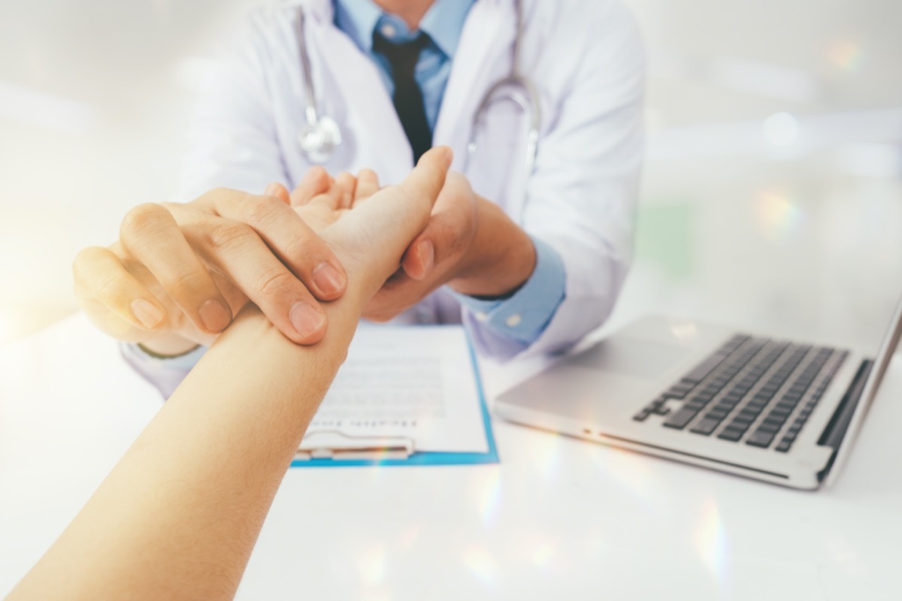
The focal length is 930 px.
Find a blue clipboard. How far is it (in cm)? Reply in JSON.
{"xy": [423, 454], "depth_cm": 82.2}
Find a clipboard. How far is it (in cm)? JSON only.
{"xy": [394, 445], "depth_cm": 81.5}
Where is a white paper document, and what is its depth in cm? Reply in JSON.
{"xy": [401, 394], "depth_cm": 89.9}
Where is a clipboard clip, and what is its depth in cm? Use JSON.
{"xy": [352, 447], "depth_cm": 81.0}
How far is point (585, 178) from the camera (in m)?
1.250
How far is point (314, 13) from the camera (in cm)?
130.0
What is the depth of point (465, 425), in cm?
86.1
